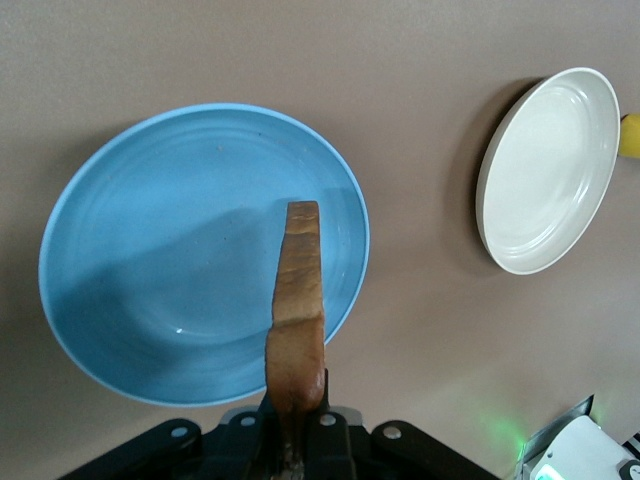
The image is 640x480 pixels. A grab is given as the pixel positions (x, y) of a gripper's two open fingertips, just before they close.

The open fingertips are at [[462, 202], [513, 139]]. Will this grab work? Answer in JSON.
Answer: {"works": false, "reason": "slips"}

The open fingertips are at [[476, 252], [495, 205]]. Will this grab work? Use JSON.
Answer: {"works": false, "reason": "off_balance"}

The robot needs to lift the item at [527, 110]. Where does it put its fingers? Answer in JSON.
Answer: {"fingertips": [[507, 85], [528, 133]]}

